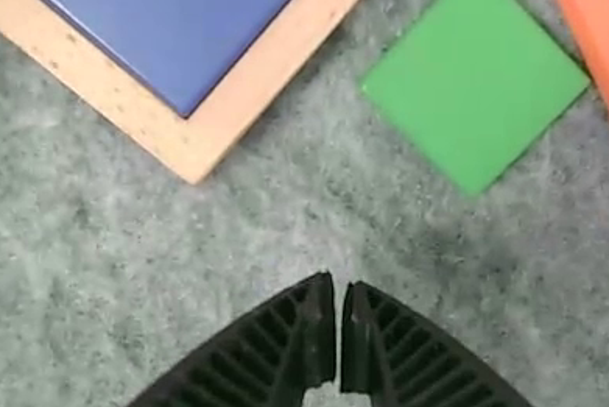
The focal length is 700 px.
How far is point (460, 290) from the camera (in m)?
0.165
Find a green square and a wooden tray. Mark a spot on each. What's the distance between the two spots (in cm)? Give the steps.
Green square: at (474, 78), depth ≈ 14.8 cm
Wooden tray: at (301, 24), depth ≈ 14.3 cm
Gap in the image plane ≈ 3.7 cm
Depth gap = 14.8 - 14.3 = 0.5 cm
Distance = √(gap in the image plane² + depth gap²) = √(3.7² + 0.5²) = 3.7 cm
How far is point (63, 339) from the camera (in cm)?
15.4
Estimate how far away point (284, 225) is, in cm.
15.7
